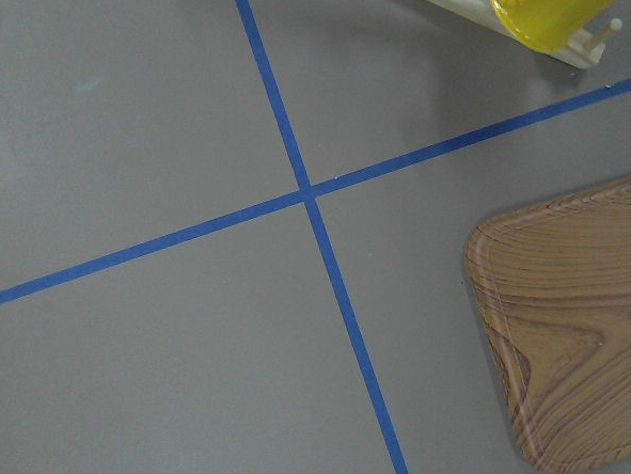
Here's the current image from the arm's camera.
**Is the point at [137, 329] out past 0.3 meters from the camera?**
Yes

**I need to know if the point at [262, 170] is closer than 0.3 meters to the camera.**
No

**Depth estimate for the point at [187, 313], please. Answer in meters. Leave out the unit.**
0.409

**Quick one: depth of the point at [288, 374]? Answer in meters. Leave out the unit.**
0.407

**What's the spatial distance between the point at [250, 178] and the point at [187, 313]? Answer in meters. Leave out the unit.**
0.122

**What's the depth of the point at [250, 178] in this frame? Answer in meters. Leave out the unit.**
0.410

